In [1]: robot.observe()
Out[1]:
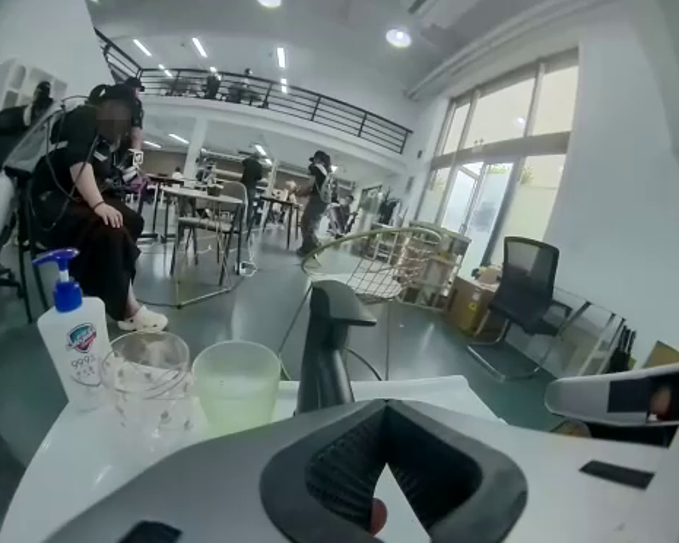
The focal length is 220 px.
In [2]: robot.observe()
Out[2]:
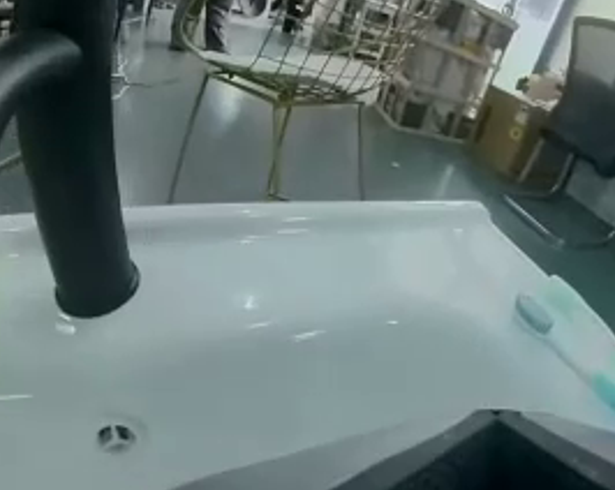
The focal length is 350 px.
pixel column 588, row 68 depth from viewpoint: 1.0 meters.
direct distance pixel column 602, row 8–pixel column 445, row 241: 3.2 meters.
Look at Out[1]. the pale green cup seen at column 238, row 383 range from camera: 0.2 meters.
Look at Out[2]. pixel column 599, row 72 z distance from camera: 1.0 meters.
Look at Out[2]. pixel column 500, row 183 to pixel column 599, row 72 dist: 0.8 meters.
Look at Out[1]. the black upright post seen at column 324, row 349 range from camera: 0.2 meters.
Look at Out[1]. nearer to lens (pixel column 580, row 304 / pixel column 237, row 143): Pixel column 580, row 304.
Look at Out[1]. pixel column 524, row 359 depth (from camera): 1.5 meters.
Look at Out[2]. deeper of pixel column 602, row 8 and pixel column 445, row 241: Pixel column 602, row 8.
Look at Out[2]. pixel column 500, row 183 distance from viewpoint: 1.7 meters.
